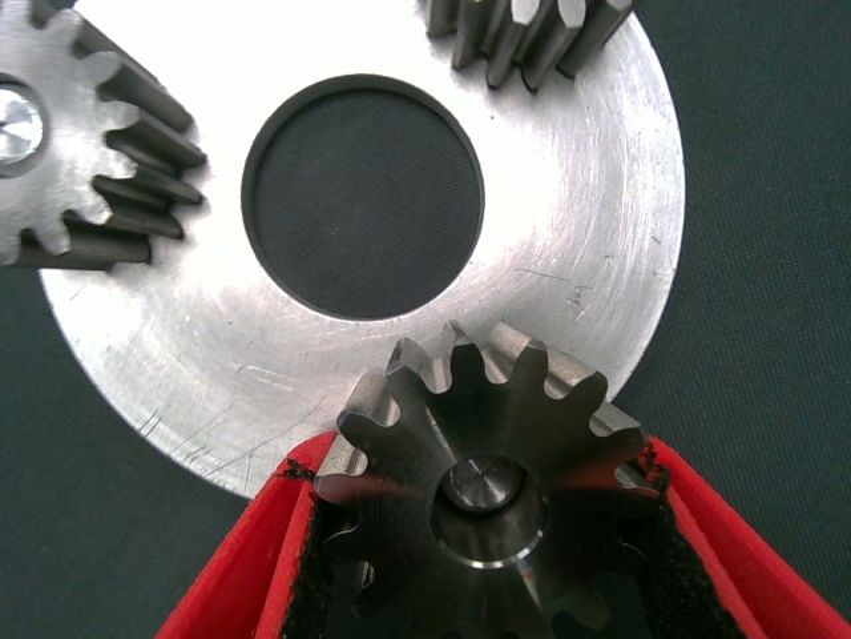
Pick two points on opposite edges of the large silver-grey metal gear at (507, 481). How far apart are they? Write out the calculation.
Real size ≈ 4.7 cm
Edges: (317, 481), (648, 481)
Size in pixels = 648 - 317 = 331 px
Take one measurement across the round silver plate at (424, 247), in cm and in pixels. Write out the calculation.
Real size ≈ 11.1 cm
Edges: (154, 247), (678, 247)
Size in pixels = 678 - 154 = 524 px
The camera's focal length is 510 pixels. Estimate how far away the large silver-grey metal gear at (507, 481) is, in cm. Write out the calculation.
Distance = focal length × real size / size in pixels = 510 × 4.7 / 331 = 7.2 cm
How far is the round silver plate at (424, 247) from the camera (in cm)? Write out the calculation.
Distance = focal length × real size / size in pixels = 510 × 11.1 / 524 = 10.8 cm
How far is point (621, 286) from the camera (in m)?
0.111
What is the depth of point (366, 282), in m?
0.114
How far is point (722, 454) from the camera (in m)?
0.123
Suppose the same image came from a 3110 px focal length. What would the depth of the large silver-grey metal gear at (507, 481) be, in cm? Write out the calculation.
Distance = focal length × real size / size in pixels = 3110 × 4.7 / 331 = 44.2 cm
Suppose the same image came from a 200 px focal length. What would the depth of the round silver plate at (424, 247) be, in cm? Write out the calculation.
Distance = focal length × real size / size in pixels = 200 × 11.1 / 524 = 4.2 cm
